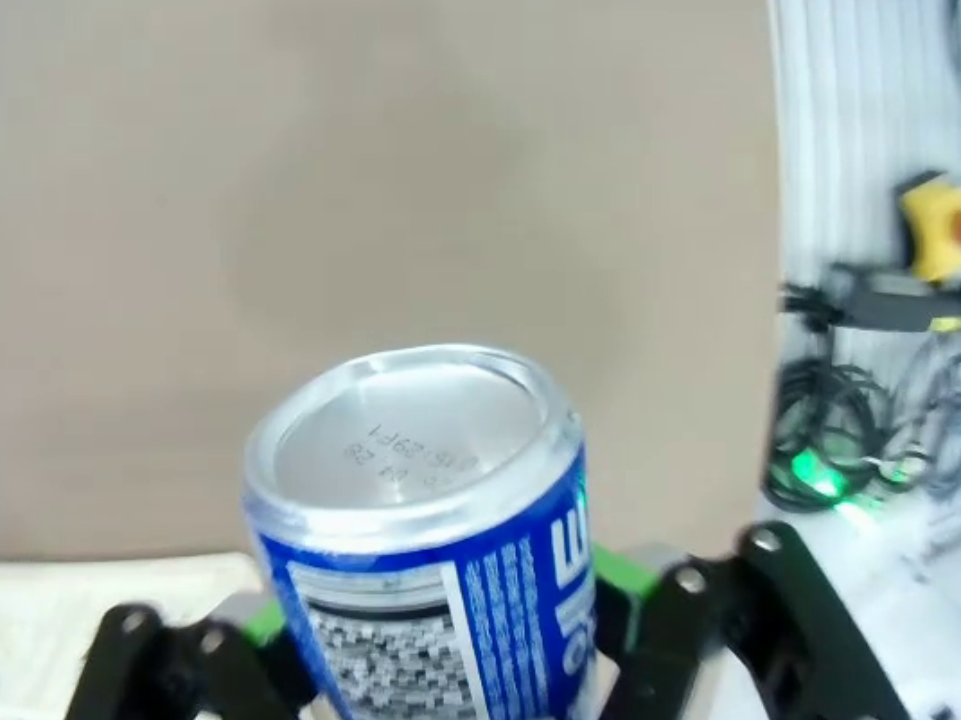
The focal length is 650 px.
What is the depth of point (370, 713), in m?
0.096
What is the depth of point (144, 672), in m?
0.091
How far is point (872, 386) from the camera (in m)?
0.500
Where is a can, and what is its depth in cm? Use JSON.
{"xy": [415, 496], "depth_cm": 8.6}
